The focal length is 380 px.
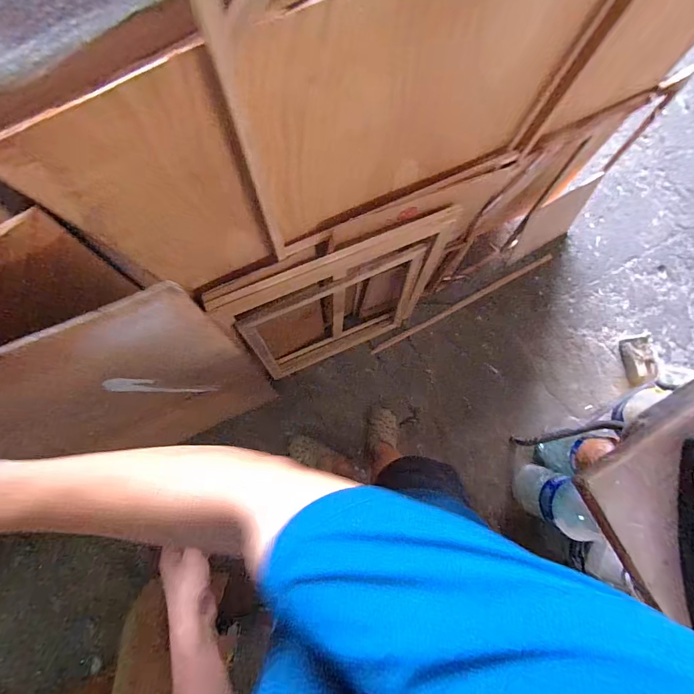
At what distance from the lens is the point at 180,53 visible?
334 millimetres

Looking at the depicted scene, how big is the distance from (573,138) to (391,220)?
0.51 m

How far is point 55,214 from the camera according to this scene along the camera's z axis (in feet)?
1.39

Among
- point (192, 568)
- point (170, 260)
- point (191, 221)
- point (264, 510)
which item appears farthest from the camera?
point (170, 260)

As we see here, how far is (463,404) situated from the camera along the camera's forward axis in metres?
1.48

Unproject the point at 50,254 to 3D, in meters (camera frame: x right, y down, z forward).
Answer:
(-0.357, -0.111, 0.449)

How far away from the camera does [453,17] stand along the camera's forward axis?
1.483 feet

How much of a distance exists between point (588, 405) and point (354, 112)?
55.58 inches

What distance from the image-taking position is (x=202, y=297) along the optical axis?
758mm

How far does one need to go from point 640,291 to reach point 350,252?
132.5 centimetres

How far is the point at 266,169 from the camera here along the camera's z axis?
52.0 cm

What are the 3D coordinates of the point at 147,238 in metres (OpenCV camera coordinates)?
(-0.299, -0.163, 0.560)

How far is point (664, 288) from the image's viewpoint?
4.979 ft

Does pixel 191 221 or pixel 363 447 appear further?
pixel 363 447

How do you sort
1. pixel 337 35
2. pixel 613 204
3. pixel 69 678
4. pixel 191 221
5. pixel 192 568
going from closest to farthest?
pixel 337 35 < pixel 192 568 < pixel 191 221 < pixel 69 678 < pixel 613 204

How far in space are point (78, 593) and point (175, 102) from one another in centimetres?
151.9

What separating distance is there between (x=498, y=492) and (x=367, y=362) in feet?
2.27

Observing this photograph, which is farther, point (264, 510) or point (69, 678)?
point (69, 678)

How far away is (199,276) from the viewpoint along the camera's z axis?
71.3 cm

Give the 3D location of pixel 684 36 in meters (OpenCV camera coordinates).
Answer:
(0.689, -0.635, 0.776)

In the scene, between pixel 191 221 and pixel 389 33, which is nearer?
pixel 389 33

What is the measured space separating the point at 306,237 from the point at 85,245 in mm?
386

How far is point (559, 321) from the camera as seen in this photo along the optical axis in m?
1.49
